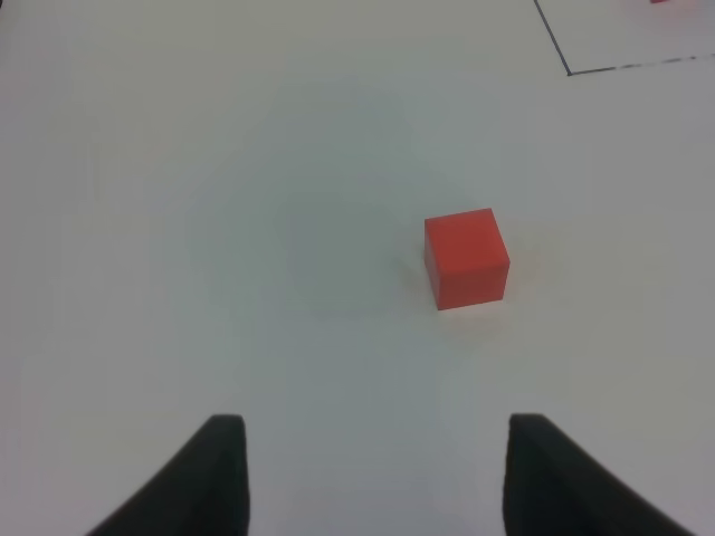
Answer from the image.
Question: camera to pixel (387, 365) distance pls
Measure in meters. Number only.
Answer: 0.372

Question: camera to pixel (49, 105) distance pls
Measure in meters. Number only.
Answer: 0.509

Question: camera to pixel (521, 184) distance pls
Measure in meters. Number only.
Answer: 0.446

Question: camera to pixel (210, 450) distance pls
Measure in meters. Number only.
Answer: 0.103

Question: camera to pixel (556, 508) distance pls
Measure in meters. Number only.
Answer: 0.097

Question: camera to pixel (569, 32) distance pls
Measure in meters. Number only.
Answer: 0.537

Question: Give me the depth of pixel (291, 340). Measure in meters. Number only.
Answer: 0.385

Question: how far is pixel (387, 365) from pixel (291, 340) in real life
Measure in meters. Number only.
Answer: 0.057

